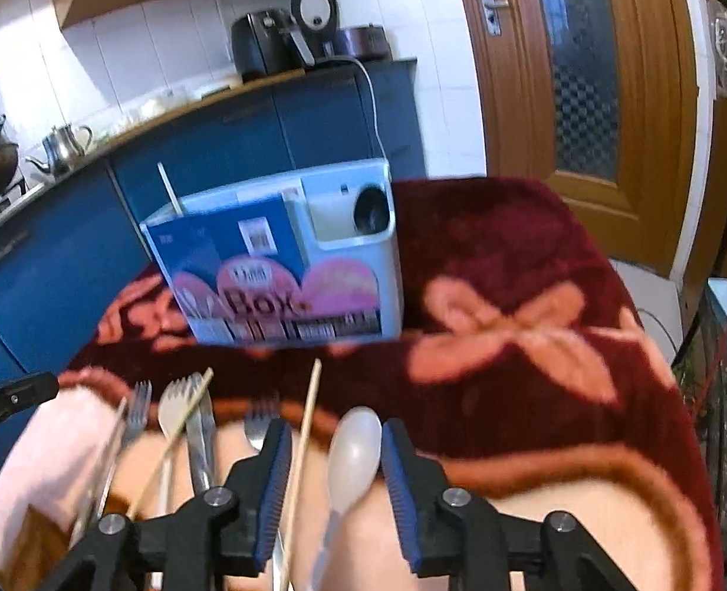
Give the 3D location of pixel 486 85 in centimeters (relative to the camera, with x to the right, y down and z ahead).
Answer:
(48.6, -82.0, 117.6)

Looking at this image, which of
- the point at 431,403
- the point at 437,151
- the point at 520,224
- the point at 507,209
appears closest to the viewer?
the point at 431,403

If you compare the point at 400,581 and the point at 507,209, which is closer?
the point at 400,581

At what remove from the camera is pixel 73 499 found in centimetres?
17.3

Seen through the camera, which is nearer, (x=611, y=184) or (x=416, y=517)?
(x=416, y=517)

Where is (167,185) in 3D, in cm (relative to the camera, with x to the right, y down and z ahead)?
(-17.0, -10.3, 27.8)

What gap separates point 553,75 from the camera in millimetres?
1004

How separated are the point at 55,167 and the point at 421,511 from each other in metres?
1.198

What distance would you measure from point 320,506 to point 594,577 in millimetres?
149

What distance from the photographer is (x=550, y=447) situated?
0.167 metres

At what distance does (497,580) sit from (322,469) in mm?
151

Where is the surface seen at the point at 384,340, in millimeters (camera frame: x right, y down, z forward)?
(15, 32, 261)

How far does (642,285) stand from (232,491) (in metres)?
1.548

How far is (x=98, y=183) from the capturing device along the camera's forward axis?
1.816ft

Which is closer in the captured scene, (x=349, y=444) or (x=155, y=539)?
(x=155, y=539)

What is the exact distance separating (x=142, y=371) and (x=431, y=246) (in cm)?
30.0

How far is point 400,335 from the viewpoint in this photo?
0.281m

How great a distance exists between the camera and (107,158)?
55.2 cm

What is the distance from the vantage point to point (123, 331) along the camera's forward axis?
364 millimetres

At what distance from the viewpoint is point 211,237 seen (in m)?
0.226

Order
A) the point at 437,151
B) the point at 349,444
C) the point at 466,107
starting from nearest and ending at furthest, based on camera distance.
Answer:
the point at 349,444 → the point at 466,107 → the point at 437,151

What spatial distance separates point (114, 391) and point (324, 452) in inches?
8.39

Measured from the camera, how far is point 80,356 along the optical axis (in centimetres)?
32.0
